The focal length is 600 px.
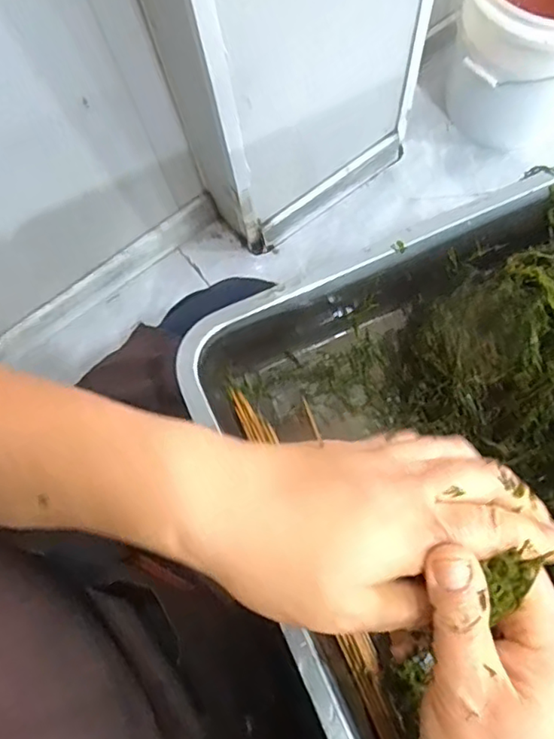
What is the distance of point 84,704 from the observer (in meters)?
0.255

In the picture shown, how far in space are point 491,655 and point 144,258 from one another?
1041mm

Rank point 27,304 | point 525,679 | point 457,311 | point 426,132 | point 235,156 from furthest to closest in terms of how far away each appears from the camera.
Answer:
1. point 426,132
2. point 27,304
3. point 235,156
4. point 457,311
5. point 525,679

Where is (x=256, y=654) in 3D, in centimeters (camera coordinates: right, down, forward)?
(-1.4, 20.7, 43.5)

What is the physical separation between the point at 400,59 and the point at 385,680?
0.928 metres

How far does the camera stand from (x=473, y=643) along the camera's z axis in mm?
234

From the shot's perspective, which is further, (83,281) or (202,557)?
(83,281)

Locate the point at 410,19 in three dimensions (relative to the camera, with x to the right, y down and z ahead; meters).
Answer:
(0.206, -0.538, 0.905)

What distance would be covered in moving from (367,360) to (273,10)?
51.3 centimetres

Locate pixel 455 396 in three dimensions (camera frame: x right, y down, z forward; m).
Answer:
(0.126, 0.019, 0.413)

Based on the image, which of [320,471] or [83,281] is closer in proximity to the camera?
[320,471]

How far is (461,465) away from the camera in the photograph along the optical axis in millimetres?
268

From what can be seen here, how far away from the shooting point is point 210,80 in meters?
0.751

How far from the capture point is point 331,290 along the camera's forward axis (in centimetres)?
41.7

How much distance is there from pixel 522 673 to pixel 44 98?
2.817 ft

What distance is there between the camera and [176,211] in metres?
1.131

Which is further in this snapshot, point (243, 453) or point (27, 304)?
point (27, 304)

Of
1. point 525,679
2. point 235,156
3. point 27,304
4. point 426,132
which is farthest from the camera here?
point 426,132

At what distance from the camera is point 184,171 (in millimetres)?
1064

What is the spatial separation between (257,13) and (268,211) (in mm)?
406

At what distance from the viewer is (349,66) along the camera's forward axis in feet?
2.977

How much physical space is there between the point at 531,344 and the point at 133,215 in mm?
844

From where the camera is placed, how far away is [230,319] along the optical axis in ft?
1.319
